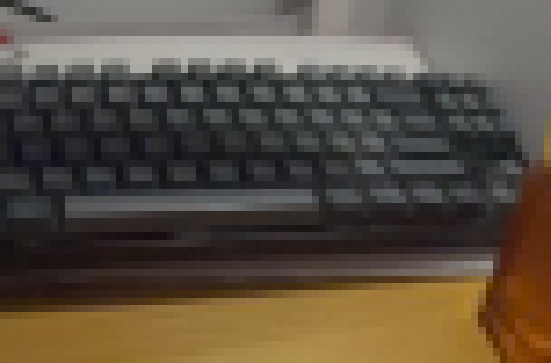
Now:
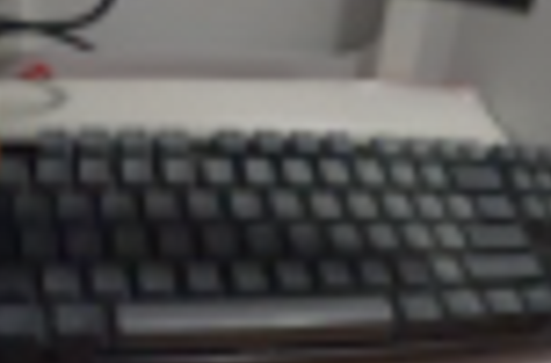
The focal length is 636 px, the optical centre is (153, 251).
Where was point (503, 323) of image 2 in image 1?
[429, 213]
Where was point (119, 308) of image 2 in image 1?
[67, 199]
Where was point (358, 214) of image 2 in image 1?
[285, 124]
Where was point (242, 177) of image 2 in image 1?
[178, 98]
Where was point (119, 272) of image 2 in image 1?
[67, 171]
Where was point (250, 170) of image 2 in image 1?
[184, 93]
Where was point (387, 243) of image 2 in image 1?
[312, 146]
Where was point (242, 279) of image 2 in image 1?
[176, 174]
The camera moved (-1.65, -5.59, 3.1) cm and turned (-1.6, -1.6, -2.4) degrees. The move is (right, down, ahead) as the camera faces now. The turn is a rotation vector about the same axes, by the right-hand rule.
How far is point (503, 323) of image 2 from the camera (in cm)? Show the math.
In image 1: (429, 213)
Lens distortion: too large to triangulate
Estimated depth: about 27.1 cm
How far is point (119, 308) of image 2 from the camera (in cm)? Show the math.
In image 1: (67, 199)
Lens distortion: small
With the camera's turn undone = (67, 199) rotated by (1.6, 1.6, 2.4) degrees = (87, 178)
Parallax in y = 178 - 308 = -130 px
Pixels from centre = 178 - 251 = -73 px
Depth = (focal length * move down - pixels from centre * move ahead) / parallax = (636 * (-5.59) - (-73) * 3.1) / (-130) = (-3555.24 - (-226.3)) / (-130) = -3328.94 / (-130) = 25.6 cm
